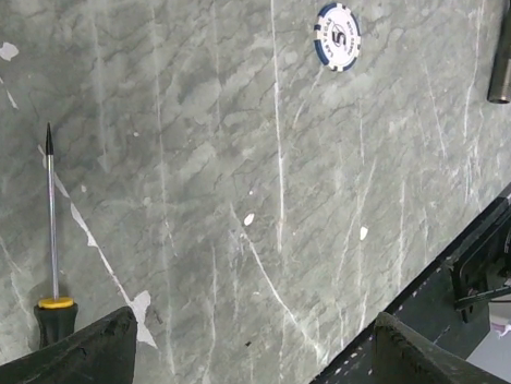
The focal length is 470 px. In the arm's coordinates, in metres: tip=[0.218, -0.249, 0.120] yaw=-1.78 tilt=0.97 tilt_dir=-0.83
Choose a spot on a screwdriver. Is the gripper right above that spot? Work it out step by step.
Screwdriver: pixel (58, 309)
Spot straight below the gripper: (116, 271)
Offset right in the picture ≈ -0.032 m
Offset up in the picture ≈ -0.011 m
Picture right, in the arm's axes = (cos(yaw), sin(yaw)) = (cos(-1.78), sin(-1.78)) = (-0.208, -0.978)
Picture up, in the arm's axes = (-sin(yaw), cos(yaw)) = (0.978, -0.208)
Move = offset right * picture right + offset up * picture up = -0.032 * (-0.208, -0.978) + (-0.011) * (0.978, -0.208) = (-0.004, 0.034) m
Target = tip + move = (0.218, -0.249) + (-0.004, 0.034) = (0.214, -0.215) m
Distance to move = sqrt((-0.004)^2 + 0.034^2) = 0.034 m
Lined up (within 0.02 m)? 0.034 >= 0.02, so no
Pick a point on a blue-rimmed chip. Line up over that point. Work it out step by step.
Blue-rimmed chip: pixel (337, 43)
Spot straight below the gripper: (116, 271)
Offset right in the picture ≈ 0.142 m
Offset up in the picture ≈ 0.133 m
Picture right, in the arm's axes = (cos(yaw), sin(yaw)) = (cos(-1.78), sin(-1.78)) = (-0.208, -0.978)
Picture up, in the arm's axes = (-sin(yaw), cos(yaw)) = (0.978, -0.208)
Move = offset right * picture right + offset up * picture up = 0.142 * (-0.208, -0.978) + 0.133 * (0.978, -0.208) = (0.101, -0.167) m
Target = tip + move = (0.218, -0.249) + (0.101, -0.167) = (0.319, -0.416) m
Distance to move = sqrt(0.101^2 + (-0.167)^2) = 0.195 m
Lined up before moving (within 0.02 m)? 0.195 >= 0.02, so no
